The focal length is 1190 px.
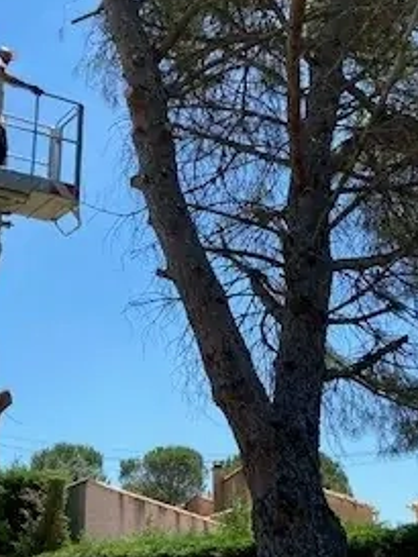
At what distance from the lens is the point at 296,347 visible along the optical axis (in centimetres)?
776

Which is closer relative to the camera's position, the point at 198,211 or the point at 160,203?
the point at 160,203

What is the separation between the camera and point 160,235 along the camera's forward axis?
7.68 m

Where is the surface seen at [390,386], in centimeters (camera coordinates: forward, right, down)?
(916, 139, 82)

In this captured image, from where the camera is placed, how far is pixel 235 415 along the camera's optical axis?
23.8 ft

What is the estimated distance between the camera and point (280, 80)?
8.51m

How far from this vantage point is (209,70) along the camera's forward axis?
880cm

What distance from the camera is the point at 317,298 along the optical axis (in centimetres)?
798

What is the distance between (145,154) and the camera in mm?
7826

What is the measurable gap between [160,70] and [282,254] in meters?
1.56

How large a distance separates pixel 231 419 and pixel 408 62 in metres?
2.60

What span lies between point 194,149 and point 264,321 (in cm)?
144

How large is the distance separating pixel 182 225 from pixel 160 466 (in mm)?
68650

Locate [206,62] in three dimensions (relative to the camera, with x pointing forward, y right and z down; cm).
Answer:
(878, -2, -160)

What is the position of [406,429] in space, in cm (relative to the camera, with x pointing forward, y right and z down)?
(947, 156, 119)

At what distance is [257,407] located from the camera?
724 centimetres

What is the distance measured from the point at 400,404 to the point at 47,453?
213ft

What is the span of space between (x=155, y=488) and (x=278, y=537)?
6673 cm

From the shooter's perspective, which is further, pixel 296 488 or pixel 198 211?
pixel 198 211

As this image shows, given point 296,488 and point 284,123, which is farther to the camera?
point 284,123

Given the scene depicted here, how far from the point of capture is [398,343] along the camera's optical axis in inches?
351
